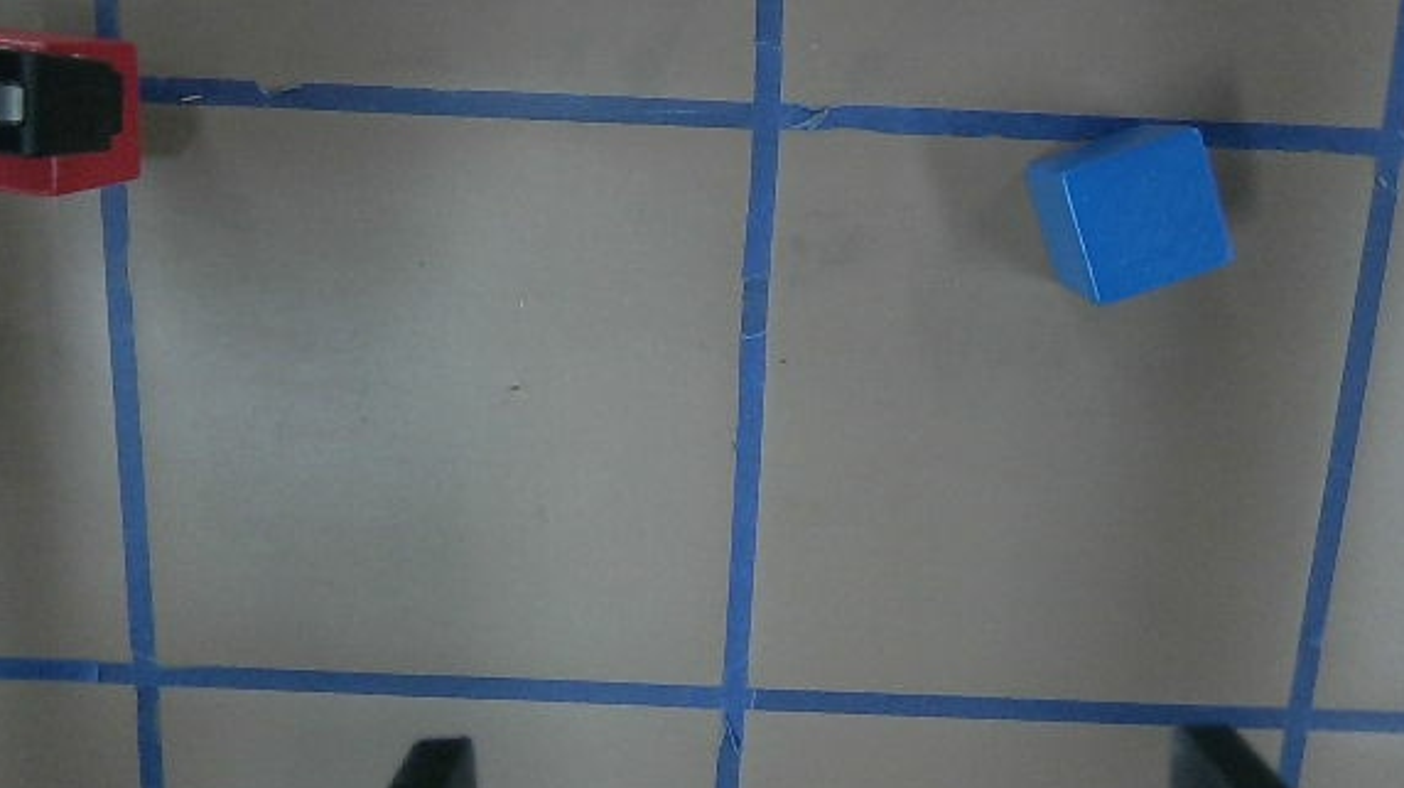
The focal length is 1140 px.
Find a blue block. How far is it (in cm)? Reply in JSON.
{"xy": [1132, 214], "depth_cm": 38.5}
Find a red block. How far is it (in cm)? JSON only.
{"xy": [69, 175], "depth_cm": 36.1}
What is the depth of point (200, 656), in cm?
47.1
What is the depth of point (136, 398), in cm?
44.9
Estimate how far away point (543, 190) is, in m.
0.432
